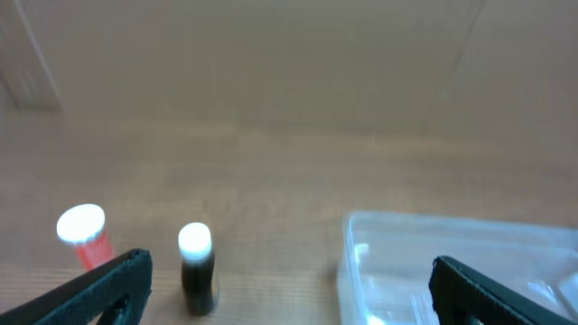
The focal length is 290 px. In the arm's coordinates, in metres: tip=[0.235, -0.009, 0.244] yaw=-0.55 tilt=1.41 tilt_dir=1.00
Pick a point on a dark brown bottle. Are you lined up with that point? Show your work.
Dark brown bottle: pixel (195, 244)
Spot straight below the gripper: below the picture
Offset right in the picture ≈ -0.072 m
Offset up in the picture ≈ 0.119 m
Picture right, in the arm's axes = (cos(yaw), sin(yaw)) = (cos(-0.55), sin(-0.55)) = (0.853, -0.523)
Picture up, in the arm's axes = (-sin(yaw), cos(yaw)) = (0.523, 0.853)
Move = offset right · picture right + offset up · picture up = -0.072 · (0.853, -0.523) + 0.119 · (0.523, 0.853) = (0.001, 0.139) m
Goal = tip + move = (0.235, -0.009) + (0.001, 0.139) = (0.236, 0.130) m
Length of the move = √(0.001² + 0.139²) = 0.139 m
Lined up (within 0.02 m)? 0.139 ≥ 0.02, so no
